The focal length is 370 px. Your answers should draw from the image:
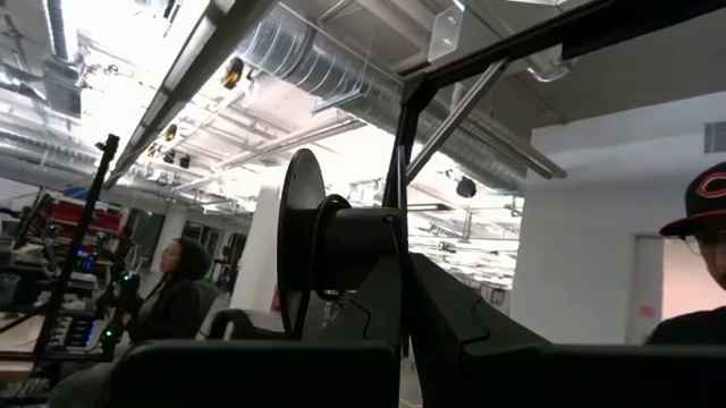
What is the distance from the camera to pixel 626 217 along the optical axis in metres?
3.15

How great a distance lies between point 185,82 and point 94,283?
5.469 feet

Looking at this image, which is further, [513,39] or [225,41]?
[225,41]

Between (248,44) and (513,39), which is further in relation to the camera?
(248,44)

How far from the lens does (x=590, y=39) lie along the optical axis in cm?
51.7

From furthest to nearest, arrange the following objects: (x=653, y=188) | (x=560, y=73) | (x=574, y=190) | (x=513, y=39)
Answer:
(x=574, y=190) > (x=653, y=188) > (x=560, y=73) > (x=513, y=39)

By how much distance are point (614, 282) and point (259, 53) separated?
3353mm

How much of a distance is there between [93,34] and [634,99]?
467.3 cm

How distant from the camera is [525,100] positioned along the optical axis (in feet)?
11.34

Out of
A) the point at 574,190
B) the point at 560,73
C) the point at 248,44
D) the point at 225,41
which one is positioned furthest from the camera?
the point at 574,190

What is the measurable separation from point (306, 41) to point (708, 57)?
2.75 metres

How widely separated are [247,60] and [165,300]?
165.7 cm

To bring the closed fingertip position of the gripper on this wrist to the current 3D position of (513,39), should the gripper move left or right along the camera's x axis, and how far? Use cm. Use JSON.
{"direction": "right", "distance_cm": 23.1}

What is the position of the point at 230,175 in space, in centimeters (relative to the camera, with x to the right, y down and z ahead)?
(-204.7, -48.7, 558.7)

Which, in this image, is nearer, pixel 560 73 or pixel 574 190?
pixel 560 73

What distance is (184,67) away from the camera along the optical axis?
2147 mm

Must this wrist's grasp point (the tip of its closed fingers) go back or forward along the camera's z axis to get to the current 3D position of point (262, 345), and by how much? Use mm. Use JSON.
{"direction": "back", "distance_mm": 73}

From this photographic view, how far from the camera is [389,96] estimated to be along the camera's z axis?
294.9 cm

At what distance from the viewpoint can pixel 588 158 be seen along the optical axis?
346.9 centimetres

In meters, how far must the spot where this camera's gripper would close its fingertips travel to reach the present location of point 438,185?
4.95

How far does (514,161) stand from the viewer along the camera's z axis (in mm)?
3850

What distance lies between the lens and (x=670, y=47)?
2493 millimetres

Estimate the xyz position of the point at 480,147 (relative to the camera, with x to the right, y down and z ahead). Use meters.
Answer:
(1.148, -0.591, 3.664)

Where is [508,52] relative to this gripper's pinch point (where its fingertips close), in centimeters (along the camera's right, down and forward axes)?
(22.9, -27.6, 49.9)

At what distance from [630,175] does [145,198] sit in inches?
233.79

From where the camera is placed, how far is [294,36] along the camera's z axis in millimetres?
2412

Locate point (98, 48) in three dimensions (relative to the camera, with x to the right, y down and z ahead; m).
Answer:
(-2.441, -1.453, 3.321)
